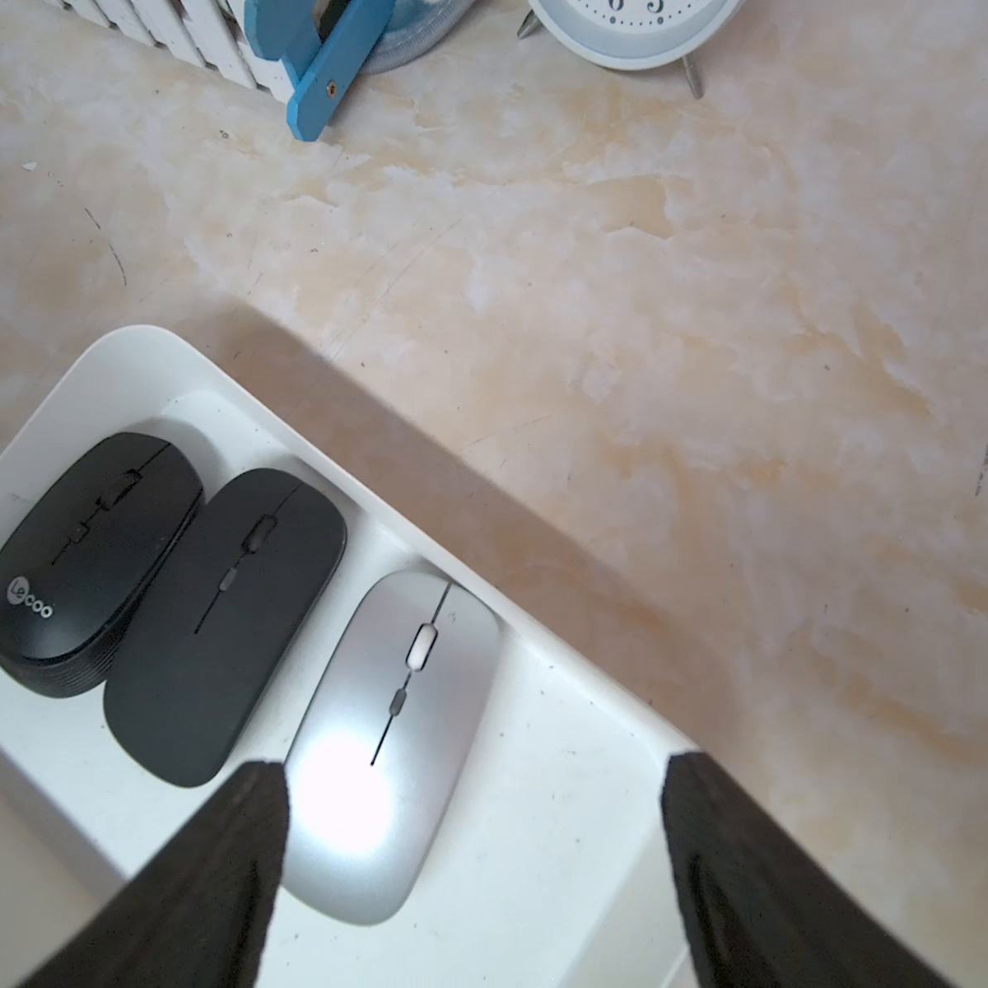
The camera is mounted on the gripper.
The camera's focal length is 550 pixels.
Would pulling the black mouse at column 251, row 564 to the right bring it closer to the centre of the photo? yes
Suppose the black mouse gets flicked horizontally so it crosses the whole picture before leaving. Does it go right or left? right
